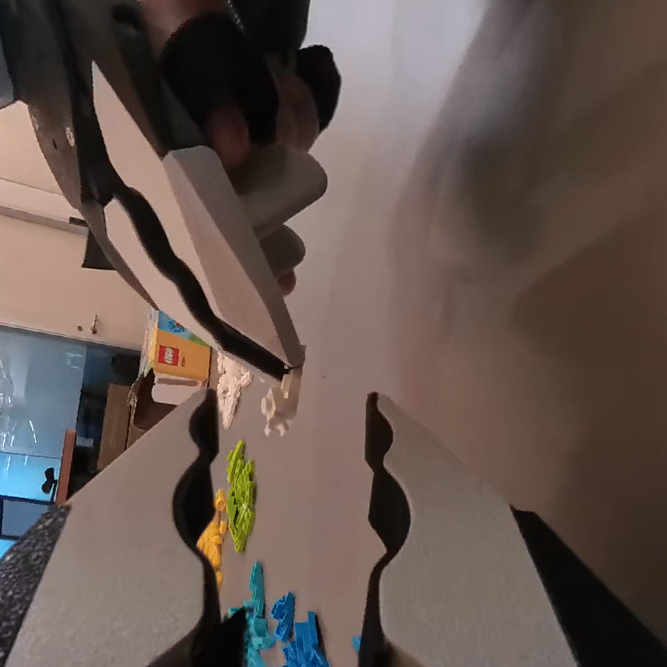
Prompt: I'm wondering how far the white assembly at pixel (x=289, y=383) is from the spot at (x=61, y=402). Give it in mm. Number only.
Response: 4207

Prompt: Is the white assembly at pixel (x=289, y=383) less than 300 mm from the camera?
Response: yes

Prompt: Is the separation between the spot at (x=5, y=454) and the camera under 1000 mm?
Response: no

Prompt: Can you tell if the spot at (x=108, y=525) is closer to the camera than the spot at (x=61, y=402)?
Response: yes

